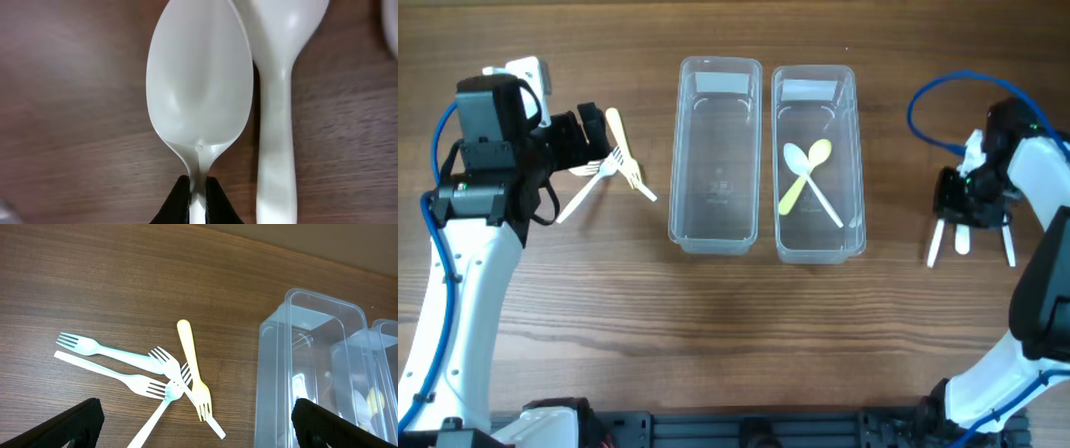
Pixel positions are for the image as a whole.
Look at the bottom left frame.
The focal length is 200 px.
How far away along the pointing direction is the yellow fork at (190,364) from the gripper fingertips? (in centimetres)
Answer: 19.5 centimetres more.
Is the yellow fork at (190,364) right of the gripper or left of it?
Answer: Confirmed: left.
